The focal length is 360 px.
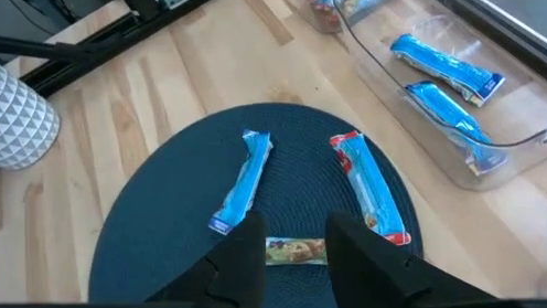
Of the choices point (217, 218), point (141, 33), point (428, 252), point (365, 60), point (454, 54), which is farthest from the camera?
point (141, 33)

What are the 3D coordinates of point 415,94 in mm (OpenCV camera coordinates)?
(157, -66, 403)

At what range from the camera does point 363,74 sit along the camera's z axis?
463 mm

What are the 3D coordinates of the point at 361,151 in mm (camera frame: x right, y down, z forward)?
(92, -2, 378)

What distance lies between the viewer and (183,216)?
0.431 metres

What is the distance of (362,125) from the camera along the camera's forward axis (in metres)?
0.425

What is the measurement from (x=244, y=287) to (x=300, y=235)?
319mm

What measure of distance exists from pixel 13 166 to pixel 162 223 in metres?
0.313

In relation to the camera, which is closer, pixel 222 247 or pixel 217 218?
pixel 222 247

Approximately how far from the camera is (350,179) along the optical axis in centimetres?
37.8

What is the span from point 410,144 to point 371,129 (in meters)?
0.048

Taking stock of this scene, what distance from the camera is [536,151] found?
0.351 m

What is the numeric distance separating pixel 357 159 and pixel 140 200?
280 mm

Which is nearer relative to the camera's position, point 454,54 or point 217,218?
point 217,218

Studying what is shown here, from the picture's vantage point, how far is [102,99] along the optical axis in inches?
23.64

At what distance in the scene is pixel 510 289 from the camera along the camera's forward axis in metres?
0.299

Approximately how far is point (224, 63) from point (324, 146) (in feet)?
0.749

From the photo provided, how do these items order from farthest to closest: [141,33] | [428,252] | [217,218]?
[141,33] → [217,218] → [428,252]

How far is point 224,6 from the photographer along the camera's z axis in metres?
0.632

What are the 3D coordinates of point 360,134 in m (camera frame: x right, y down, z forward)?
(0.095, -0.022, 0.397)

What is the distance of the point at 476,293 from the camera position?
0.200 feet

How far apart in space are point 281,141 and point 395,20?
0.234 meters
